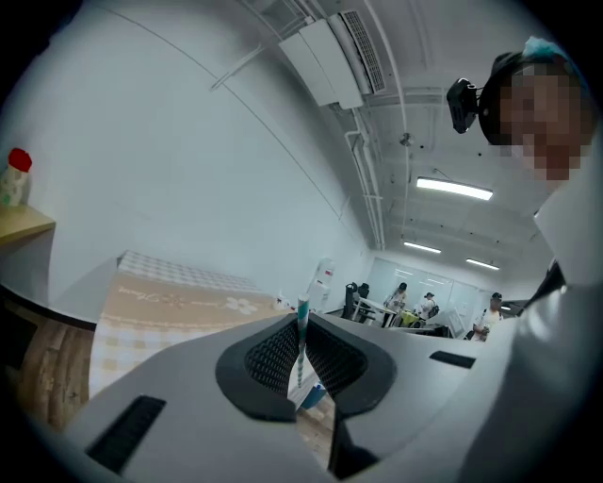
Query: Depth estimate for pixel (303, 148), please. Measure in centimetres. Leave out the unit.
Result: 125
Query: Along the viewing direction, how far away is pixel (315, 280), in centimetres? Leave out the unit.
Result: 210
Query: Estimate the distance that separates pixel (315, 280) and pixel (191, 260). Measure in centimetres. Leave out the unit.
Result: 167
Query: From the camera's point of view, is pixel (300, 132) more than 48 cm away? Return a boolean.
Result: true
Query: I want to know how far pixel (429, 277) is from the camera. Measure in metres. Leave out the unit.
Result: 3.29
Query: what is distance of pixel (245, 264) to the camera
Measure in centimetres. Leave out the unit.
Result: 112
